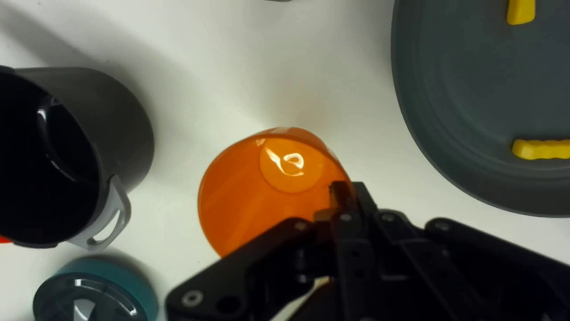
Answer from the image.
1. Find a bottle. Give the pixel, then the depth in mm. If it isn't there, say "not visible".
not visible
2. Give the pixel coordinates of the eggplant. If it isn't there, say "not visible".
not visible
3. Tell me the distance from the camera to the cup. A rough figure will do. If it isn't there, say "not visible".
205 mm
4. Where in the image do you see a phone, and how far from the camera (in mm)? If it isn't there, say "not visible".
not visible
